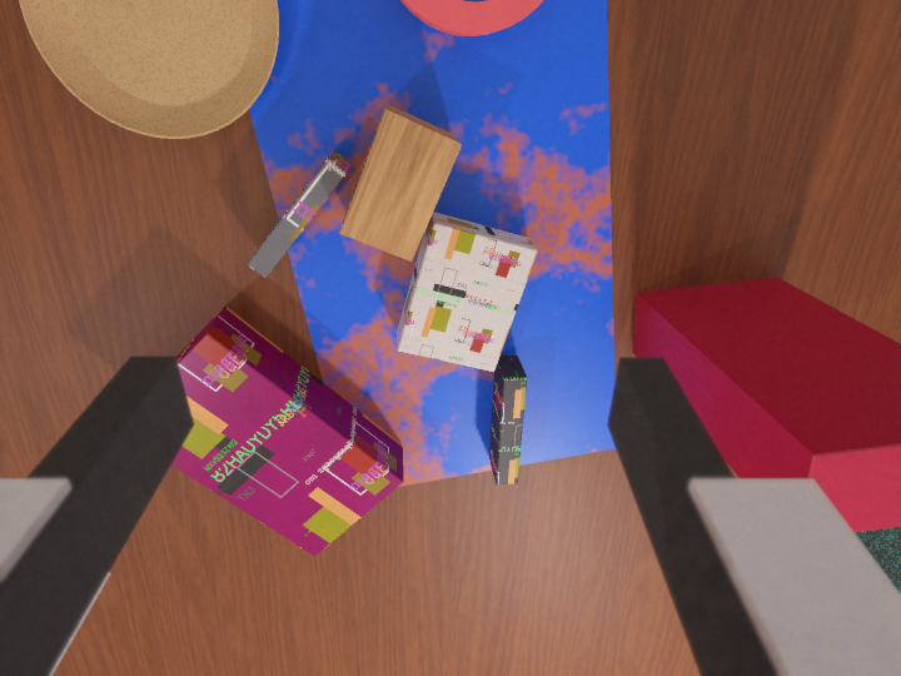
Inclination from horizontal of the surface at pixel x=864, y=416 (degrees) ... 90
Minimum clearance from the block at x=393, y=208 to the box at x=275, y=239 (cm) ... 0.8
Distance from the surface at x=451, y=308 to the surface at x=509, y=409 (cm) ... 9.2
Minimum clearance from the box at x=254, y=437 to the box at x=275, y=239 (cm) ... 4.9
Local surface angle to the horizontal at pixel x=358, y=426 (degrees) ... 90
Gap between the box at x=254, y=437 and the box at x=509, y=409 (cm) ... 7.3
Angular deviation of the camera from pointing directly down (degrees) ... 26
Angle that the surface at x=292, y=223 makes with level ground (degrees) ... 0
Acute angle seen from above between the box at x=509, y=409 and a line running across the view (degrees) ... 89
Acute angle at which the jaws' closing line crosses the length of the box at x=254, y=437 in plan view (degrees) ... 46
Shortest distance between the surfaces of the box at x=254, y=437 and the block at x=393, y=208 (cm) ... 11.0
